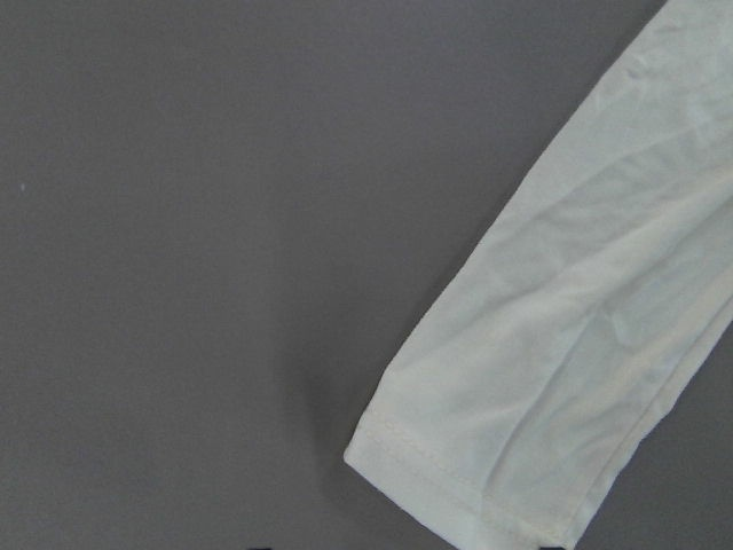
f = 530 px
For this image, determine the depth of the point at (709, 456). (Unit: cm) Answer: 22.1 cm from the camera.
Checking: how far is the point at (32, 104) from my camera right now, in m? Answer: Around 0.172 m.
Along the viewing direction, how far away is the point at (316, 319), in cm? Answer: Depth: 18.9 cm.
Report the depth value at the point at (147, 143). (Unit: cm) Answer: The camera is 17.9 cm from the point at (147, 143).
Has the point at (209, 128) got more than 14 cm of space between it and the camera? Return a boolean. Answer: True
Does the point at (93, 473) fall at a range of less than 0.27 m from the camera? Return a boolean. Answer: True
